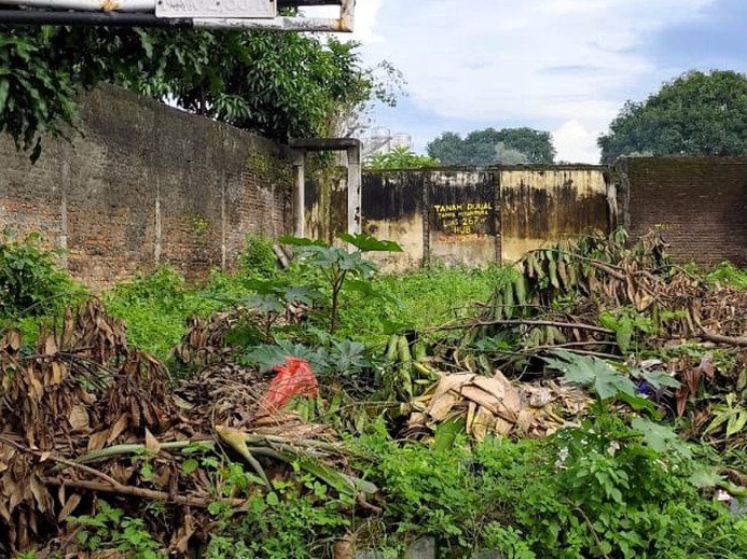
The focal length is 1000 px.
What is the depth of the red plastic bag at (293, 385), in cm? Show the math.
Endpoints: (260, 402), (317, 378)
Real span ~ 27.2 cm
Apparent span = sqrt((317 - 260)**2 + (402 - 378)**2) = 62 px
Distance = focal length * real span / apparent span = 1000 * 27.2 / 62 = 438.7 cm
